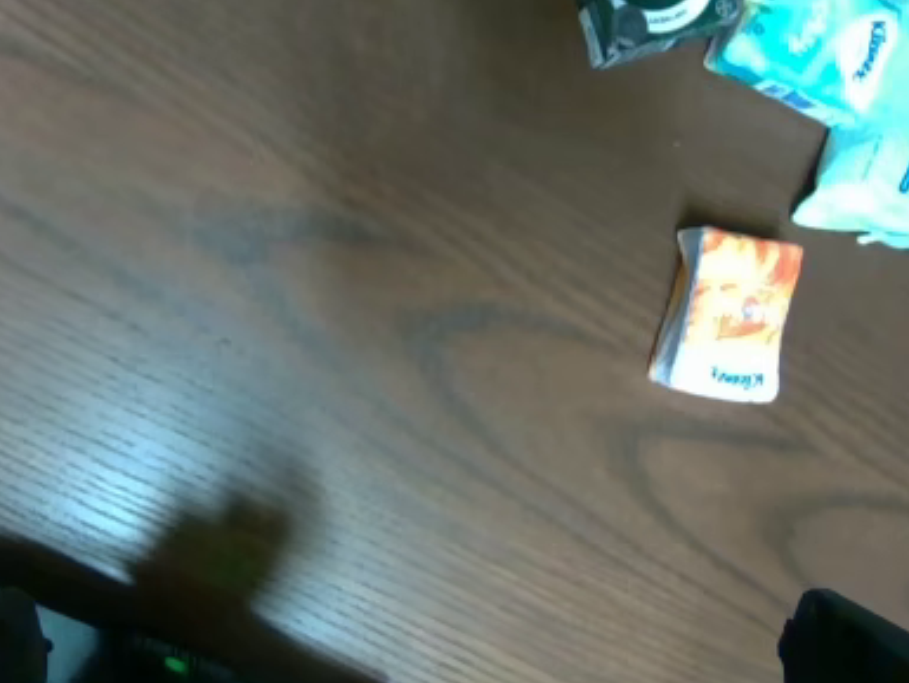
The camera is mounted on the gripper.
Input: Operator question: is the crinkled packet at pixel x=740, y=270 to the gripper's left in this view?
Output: no
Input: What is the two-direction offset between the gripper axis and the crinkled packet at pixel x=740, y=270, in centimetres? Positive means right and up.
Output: [14.7, -3.8]
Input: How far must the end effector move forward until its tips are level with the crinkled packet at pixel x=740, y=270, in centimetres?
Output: 25.0
